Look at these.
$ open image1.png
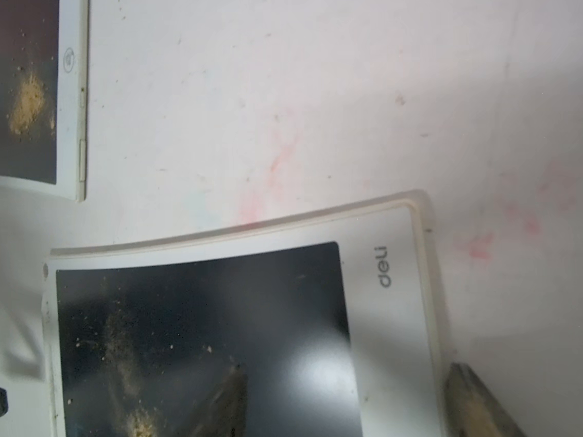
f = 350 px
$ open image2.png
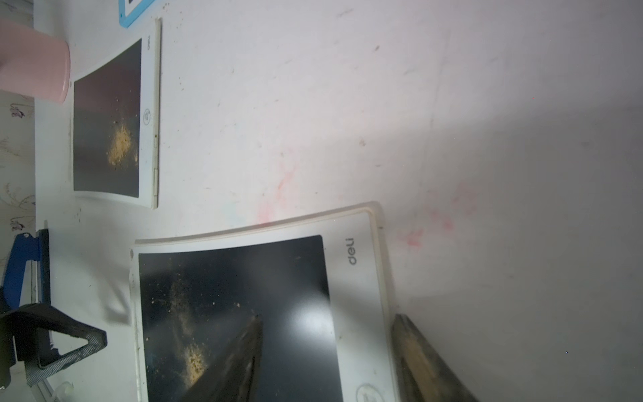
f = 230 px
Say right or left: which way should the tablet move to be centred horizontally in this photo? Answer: Right.
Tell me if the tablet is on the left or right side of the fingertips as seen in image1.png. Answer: Left.
